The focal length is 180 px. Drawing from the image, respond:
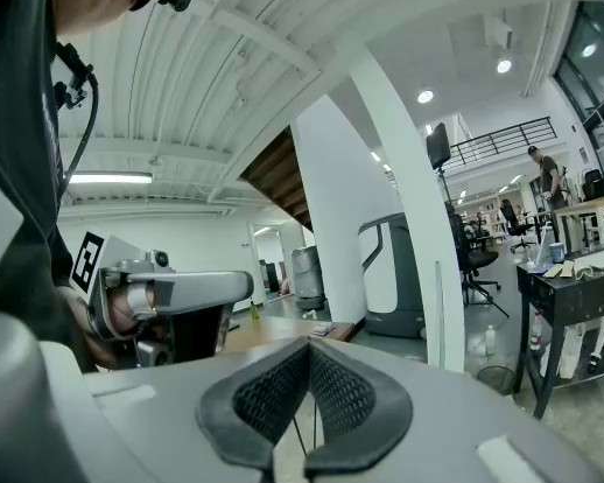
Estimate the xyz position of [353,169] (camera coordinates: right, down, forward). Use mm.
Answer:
(757, -1069, 2454)

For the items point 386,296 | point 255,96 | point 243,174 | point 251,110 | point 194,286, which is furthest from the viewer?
point 243,174

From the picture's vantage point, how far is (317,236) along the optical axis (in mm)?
1608

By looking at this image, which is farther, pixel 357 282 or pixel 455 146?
pixel 455 146

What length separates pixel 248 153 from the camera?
2.154 meters

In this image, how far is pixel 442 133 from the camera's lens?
45.47 inches

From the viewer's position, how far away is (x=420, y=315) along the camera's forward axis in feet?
3.695

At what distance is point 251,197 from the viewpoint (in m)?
3.626

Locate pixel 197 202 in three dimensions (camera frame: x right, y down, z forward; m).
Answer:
(-2.110, -0.801, 3.280)

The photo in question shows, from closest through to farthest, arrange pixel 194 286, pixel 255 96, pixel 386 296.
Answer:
1. pixel 194 286
2. pixel 386 296
3. pixel 255 96

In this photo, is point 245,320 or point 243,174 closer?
point 245,320

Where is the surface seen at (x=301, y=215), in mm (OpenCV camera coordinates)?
(-14, -522, 3473)

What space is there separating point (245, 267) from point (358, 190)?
2953mm

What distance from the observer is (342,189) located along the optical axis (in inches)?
79.63

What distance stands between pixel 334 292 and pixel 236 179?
231.5 centimetres

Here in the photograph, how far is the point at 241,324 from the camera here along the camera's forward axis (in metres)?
1.308

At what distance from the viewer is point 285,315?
2933 millimetres

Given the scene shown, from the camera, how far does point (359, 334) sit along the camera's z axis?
1534 mm

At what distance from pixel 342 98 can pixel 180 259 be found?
219.16 inches

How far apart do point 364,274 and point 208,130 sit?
7.949 feet

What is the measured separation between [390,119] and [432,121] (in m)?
6.726

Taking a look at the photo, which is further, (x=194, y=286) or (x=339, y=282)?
(x=339, y=282)

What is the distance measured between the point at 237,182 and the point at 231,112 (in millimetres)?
1305
